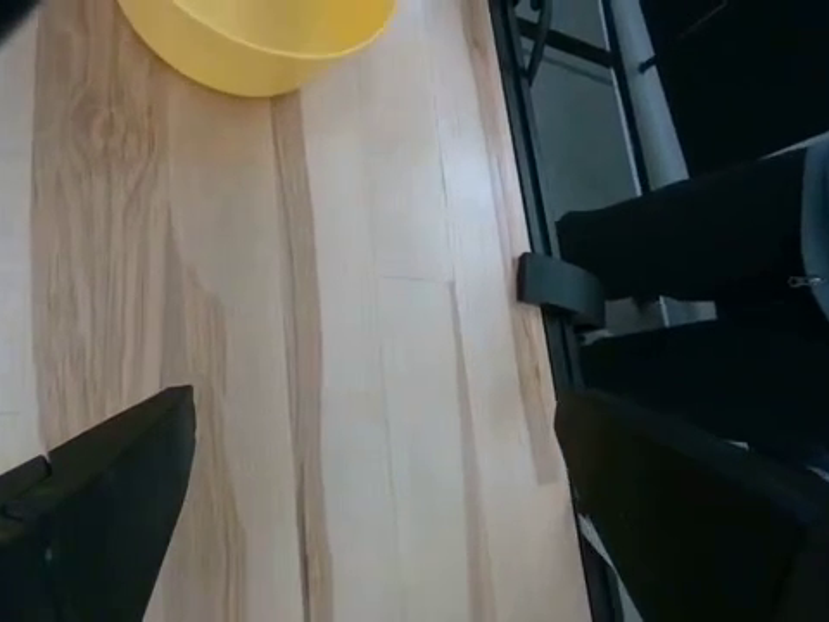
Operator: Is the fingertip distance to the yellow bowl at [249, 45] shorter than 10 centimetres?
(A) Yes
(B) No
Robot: (B)
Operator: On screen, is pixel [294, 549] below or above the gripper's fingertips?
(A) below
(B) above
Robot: (A)
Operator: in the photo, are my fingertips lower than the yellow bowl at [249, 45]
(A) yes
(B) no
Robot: (A)
